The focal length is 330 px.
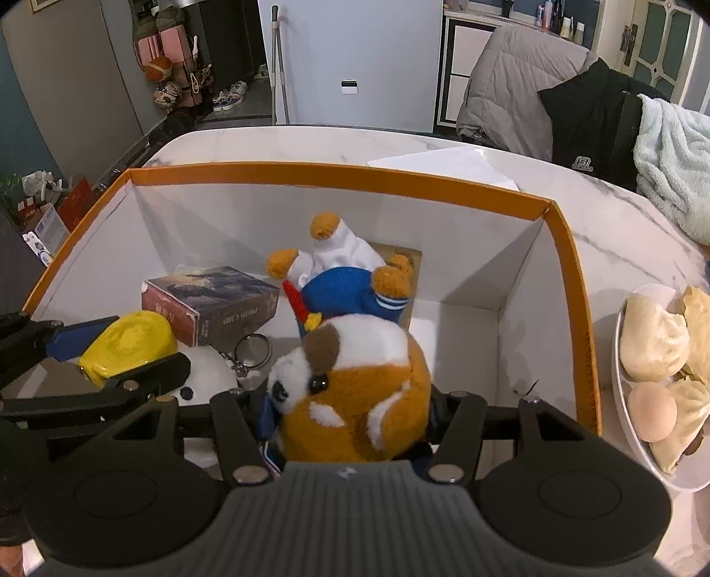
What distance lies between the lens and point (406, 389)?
0.094m

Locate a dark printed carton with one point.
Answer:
(213,302)

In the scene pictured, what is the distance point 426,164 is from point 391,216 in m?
0.213

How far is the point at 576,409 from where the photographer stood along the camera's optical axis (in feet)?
0.368

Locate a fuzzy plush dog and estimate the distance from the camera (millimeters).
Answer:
(355, 377), 96 millimeters

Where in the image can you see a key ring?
(253, 351)

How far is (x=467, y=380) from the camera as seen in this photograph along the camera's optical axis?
22.1 cm

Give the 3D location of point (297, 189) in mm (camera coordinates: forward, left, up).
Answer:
(201, 31, 78)

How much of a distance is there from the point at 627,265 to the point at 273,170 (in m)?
0.366

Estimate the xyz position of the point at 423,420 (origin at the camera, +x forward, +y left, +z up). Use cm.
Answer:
(9.3, -2.3, -3.2)

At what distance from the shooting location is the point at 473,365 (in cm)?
22.7

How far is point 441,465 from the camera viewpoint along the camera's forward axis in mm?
62

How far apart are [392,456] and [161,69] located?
8.188 ft

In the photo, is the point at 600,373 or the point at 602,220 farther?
the point at 602,220

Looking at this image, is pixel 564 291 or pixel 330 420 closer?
pixel 330 420

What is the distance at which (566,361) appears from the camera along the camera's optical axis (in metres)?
0.131

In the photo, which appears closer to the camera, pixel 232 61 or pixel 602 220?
pixel 602 220

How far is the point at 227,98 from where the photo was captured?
184.8 centimetres

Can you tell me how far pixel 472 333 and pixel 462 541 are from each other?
8.53 inches

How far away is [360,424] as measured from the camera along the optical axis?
9.2 cm
